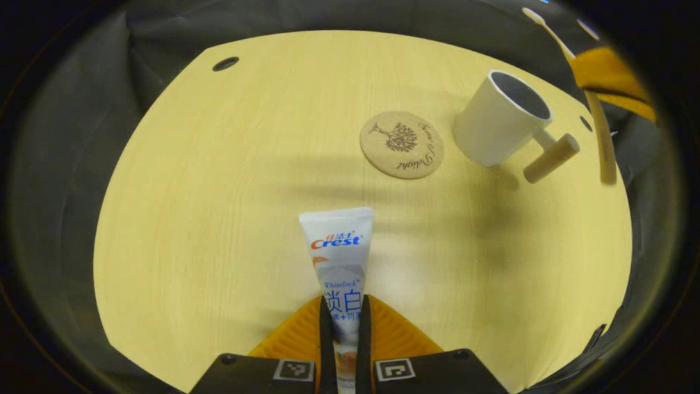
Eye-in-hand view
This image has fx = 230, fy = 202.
Q: Guess how far the wooden desktop near column 226, row 187 is from the lens. Round it.
A: Around 24 cm
Q: Report the depth value at the spot at pixel column 275, row 112. Round it.
A: Around 29 cm
Q: From the camera's viewpoint, is the spot at pixel column 434, row 116 closer in than the white toothpaste tube near column 339, row 255?
A: No
